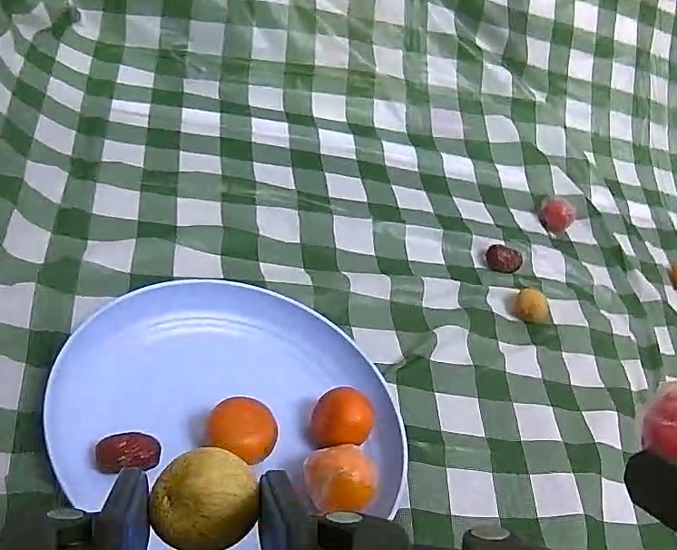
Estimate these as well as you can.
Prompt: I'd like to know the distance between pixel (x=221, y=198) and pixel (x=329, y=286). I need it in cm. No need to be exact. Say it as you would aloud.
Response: Eleven centimetres.

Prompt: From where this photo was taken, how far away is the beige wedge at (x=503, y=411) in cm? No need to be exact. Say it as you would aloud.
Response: Not found.

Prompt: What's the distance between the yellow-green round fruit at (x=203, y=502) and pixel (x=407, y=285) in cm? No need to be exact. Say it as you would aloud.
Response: Thirty-nine centimetres.

